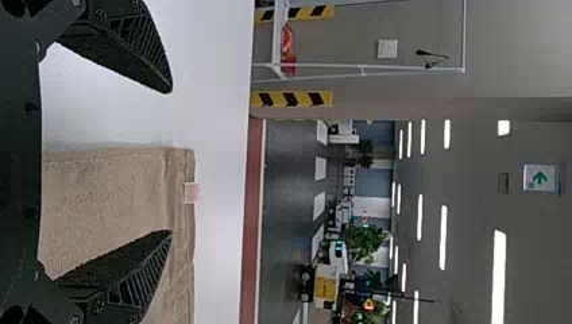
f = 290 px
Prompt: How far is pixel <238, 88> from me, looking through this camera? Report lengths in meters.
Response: Approximately 0.510 meters

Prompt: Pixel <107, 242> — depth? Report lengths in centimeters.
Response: Approximately 24.7 centimeters

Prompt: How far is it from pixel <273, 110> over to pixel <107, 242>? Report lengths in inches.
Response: Approximately 85.6 inches

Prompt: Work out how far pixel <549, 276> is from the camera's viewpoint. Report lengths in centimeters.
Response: Approximately 258.3 centimeters

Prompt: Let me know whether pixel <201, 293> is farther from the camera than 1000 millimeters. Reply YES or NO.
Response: NO

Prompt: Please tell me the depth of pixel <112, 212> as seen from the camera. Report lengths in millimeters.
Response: Approximately 253 millimeters

